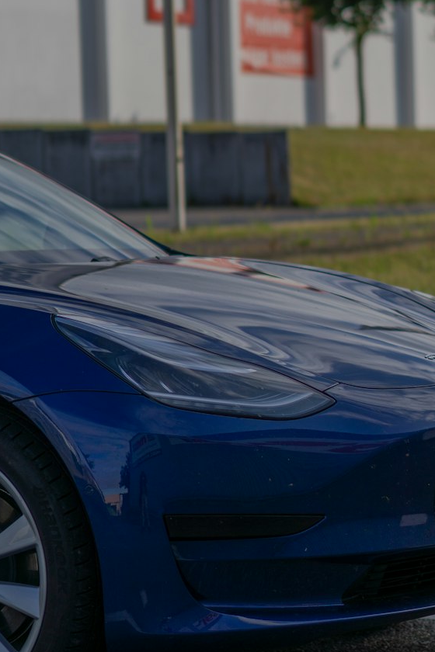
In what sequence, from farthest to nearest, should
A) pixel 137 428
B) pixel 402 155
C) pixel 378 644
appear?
pixel 402 155, pixel 378 644, pixel 137 428

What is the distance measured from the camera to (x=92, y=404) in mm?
3237

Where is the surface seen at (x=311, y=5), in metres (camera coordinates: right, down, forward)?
(2.85, -9.76, 48.32)

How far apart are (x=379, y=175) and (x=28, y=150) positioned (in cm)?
975

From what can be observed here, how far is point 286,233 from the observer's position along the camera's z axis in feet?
42.2

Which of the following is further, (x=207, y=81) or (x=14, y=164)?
(x=207, y=81)

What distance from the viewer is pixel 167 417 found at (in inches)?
126

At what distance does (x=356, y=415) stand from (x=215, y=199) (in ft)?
88.0

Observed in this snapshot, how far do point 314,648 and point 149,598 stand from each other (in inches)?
37.4

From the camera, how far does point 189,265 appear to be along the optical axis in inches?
166

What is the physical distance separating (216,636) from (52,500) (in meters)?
0.43

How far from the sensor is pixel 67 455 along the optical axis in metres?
3.23

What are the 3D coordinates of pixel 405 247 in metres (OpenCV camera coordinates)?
(1.56, -0.65, 13.16)

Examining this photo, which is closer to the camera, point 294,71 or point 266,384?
point 266,384

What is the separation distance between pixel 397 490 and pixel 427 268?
9.42m

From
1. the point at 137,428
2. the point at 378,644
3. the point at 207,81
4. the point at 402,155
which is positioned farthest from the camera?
the point at 207,81

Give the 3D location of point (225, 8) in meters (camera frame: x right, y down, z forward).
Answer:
(0.27, -10.45, 52.27)

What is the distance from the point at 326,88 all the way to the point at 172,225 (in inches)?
1659

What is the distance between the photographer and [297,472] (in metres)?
3.22

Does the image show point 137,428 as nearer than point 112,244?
Yes

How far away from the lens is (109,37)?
4856cm

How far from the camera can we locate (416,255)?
13.0m

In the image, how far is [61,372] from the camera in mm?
3284
